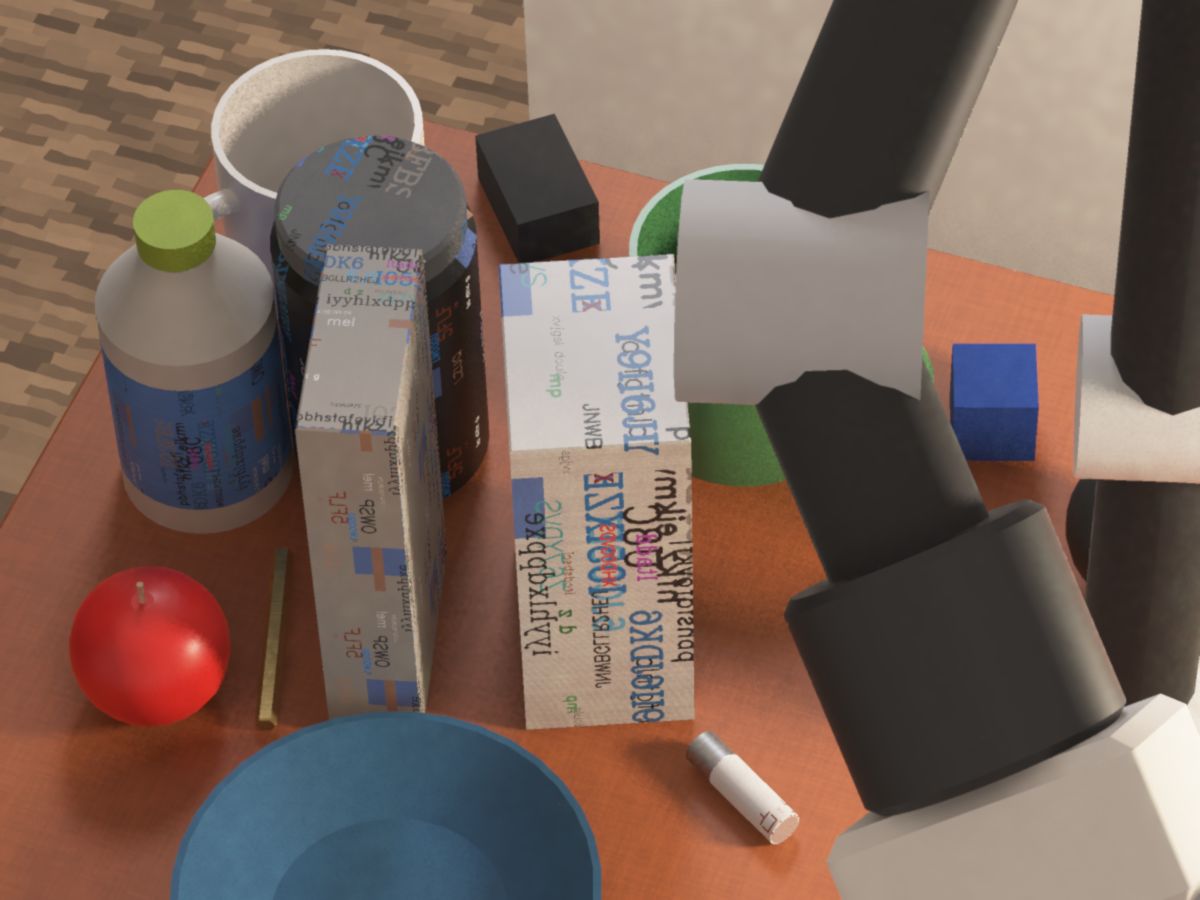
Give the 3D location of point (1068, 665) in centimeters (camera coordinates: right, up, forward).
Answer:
(11.7, -5.4, 113.2)

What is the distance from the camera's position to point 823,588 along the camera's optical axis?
1.146m

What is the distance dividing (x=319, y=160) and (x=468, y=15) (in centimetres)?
131.4

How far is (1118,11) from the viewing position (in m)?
2.201

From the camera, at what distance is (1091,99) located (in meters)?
2.253

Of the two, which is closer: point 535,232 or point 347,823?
point 347,823

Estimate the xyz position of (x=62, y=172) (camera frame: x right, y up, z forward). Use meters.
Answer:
(-0.348, 0.179, 2.943)

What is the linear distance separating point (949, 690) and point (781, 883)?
568mm

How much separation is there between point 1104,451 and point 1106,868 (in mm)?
443

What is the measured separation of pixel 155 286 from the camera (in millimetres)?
1709

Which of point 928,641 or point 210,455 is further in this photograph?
point 210,455

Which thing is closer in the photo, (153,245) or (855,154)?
(855,154)

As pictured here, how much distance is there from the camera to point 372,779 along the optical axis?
1.702 metres

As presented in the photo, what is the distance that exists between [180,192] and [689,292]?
610mm

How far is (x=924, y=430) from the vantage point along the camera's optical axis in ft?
3.745

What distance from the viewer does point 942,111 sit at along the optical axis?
1.143m

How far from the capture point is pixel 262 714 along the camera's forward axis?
1727 millimetres
